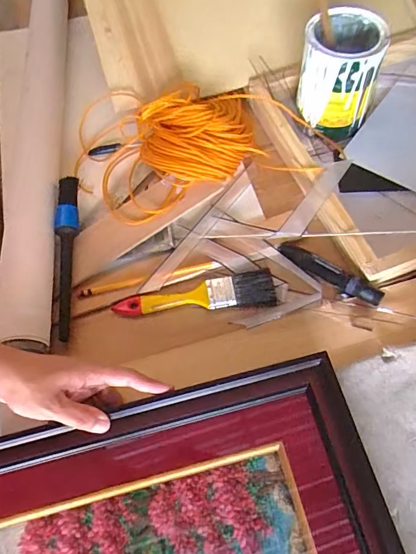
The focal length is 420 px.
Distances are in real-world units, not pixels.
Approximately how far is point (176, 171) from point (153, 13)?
0.933 ft

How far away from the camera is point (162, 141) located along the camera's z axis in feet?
1.912

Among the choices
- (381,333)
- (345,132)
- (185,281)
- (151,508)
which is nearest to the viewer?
(151,508)

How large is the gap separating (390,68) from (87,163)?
52.3 cm

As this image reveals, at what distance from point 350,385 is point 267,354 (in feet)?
0.310

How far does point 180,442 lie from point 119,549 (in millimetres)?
117

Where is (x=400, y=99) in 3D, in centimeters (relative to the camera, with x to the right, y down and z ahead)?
(29.5, -27.2, 63.5)

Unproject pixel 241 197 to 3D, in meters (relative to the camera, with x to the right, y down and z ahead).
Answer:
(0.046, -0.110, 0.576)

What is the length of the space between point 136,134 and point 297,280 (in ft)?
1.060

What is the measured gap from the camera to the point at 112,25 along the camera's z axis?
0.652 metres

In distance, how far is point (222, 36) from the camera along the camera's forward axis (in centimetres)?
105.8

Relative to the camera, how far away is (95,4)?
690 millimetres

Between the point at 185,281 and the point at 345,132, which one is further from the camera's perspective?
the point at 345,132

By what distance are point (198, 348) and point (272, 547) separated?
208 millimetres

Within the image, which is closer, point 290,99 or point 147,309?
point 147,309

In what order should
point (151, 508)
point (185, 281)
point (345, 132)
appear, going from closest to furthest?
point (151, 508) → point (185, 281) → point (345, 132)

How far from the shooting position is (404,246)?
47.9 centimetres

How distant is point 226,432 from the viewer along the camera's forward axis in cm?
47.1

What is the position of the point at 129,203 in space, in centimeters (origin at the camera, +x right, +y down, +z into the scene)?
(-10.5, -9.9, 56.0)

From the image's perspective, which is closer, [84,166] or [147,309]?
[147,309]

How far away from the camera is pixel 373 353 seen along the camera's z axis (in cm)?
45.9

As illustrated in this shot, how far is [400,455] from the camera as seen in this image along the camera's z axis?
40.9 cm

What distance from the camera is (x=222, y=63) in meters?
1.183
